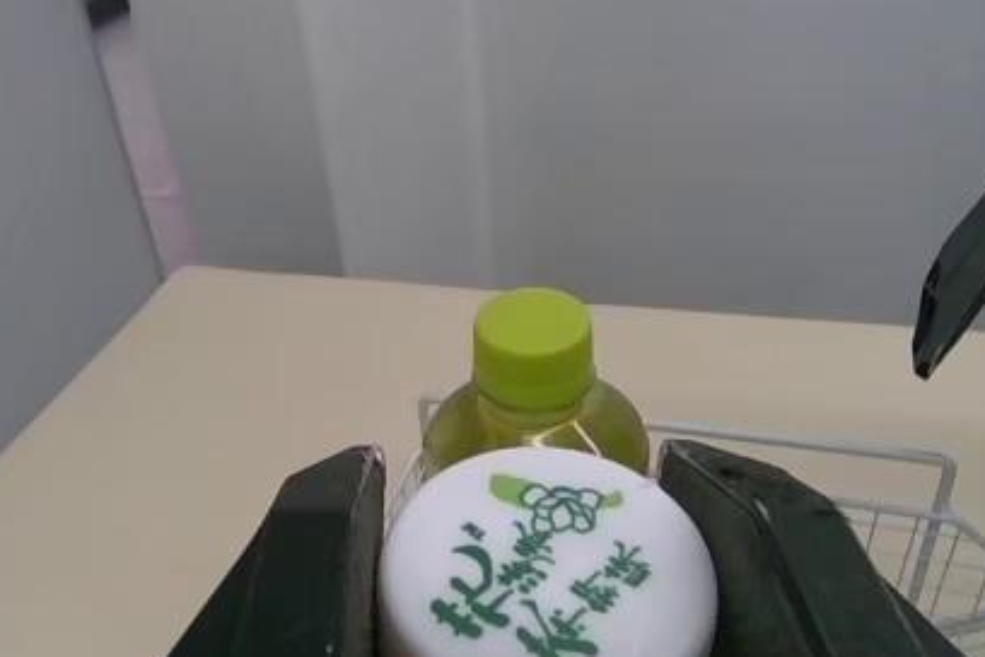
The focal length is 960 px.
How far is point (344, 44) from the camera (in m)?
0.896
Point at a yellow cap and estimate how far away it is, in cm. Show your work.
Position in the image: (532, 351)
Endpoints: (533, 288), (533, 409)
Apparent size = 409 - 288 = 121 px
Real size: about 3.0 cm
Depth = focal length * real size / apparent size = 960 * 3.0 / 121 = 23.8 cm
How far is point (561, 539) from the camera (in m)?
0.085
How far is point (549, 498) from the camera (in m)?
0.089
